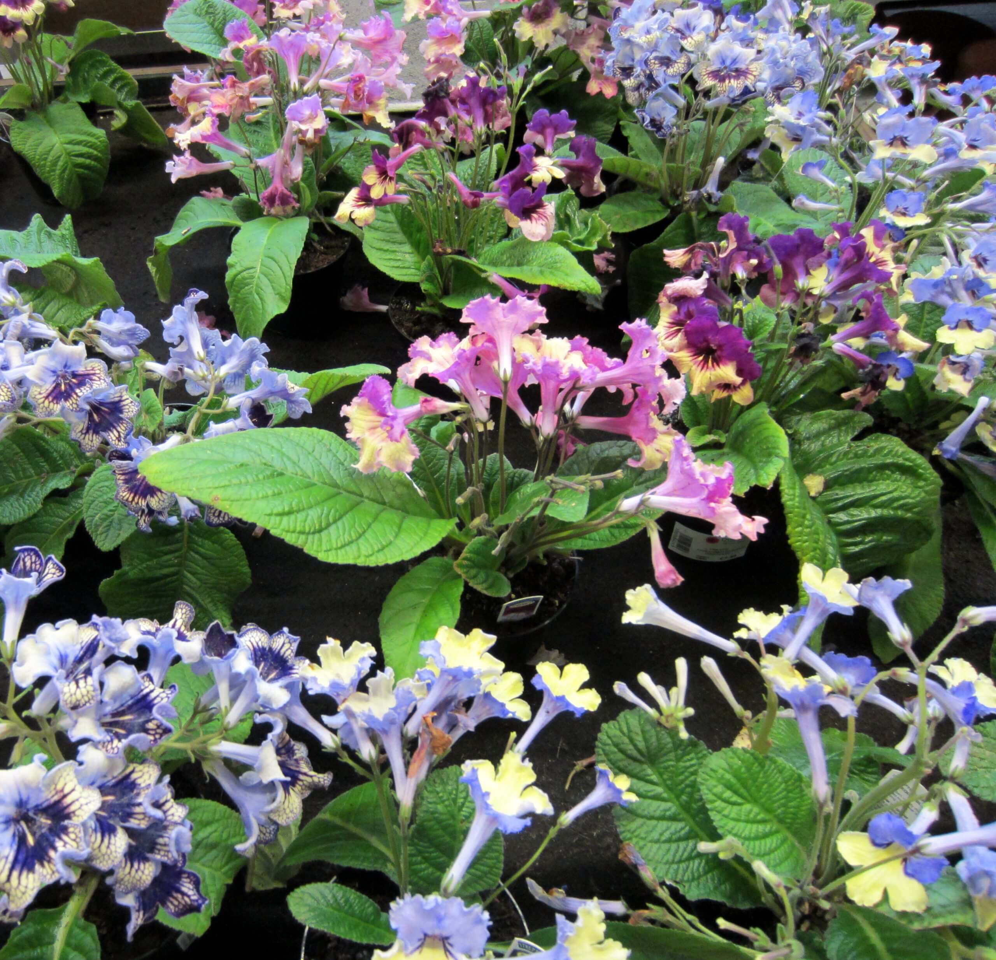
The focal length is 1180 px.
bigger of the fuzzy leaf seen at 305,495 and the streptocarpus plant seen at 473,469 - the streptocarpus plant
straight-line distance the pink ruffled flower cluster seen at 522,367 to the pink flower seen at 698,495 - 13.1 cm
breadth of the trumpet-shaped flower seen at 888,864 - 4.6 cm
